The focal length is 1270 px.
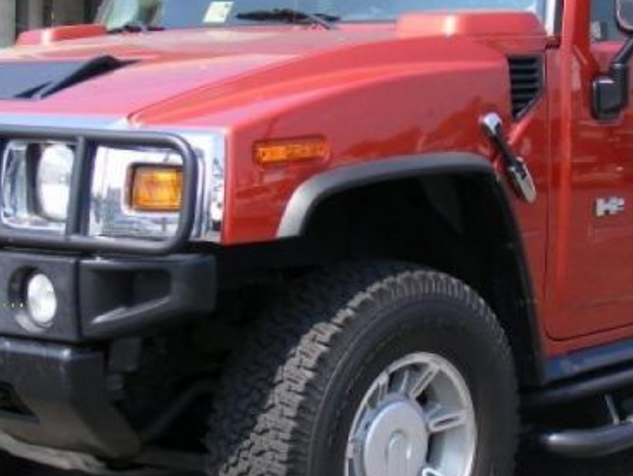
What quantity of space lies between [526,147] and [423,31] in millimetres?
451

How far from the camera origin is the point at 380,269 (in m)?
3.37

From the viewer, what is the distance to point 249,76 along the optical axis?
3122 millimetres

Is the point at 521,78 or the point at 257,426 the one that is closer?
the point at 257,426

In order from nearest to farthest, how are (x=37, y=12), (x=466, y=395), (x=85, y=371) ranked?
(x=85, y=371), (x=466, y=395), (x=37, y=12)

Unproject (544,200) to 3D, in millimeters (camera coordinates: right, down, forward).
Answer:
(674, -110, 3745)

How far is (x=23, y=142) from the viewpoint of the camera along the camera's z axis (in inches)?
120

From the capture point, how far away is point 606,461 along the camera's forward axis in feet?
16.0

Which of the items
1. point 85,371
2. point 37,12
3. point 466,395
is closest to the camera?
point 85,371

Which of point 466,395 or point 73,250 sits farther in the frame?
point 466,395

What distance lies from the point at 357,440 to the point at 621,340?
4.11 ft

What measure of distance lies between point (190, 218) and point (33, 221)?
0.42 m

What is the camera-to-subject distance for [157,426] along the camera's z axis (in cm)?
326

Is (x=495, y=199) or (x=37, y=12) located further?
(x=37, y=12)

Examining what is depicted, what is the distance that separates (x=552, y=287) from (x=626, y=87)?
66 cm

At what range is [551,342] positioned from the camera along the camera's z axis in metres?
3.90

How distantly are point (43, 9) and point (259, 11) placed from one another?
41.4 feet

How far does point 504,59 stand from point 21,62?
1394 millimetres

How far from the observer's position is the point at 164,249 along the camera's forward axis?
2864mm

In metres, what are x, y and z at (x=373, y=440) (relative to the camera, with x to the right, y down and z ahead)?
(0.15, 0.53, 3.31)

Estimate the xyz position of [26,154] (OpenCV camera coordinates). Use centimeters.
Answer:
(-69, -20, 304)

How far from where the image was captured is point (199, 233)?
113 inches

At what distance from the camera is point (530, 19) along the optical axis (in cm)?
371
